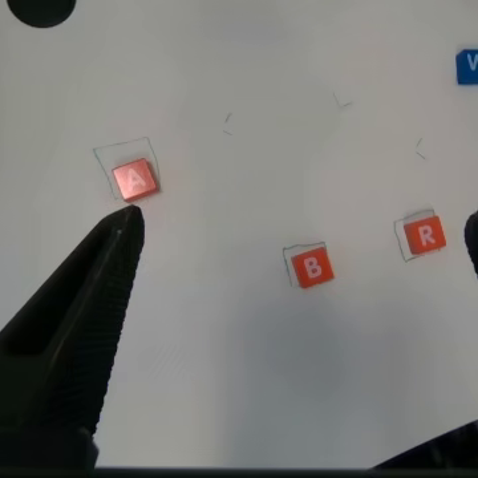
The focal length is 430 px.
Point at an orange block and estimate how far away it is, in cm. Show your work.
Location: (425, 233)
Endpoints: (408, 240), (443, 230)
Span in pixels = √((443 - 408)² + (240 - 230)²) = 36 px
Actual span ≈ 3.3 cm
Distance from the camera = focal length · actual span / span in pixels = 430 · 3.3 / 36 = 39.4 cm
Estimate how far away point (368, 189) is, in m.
0.405
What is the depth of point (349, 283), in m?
0.399
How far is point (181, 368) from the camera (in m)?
0.377
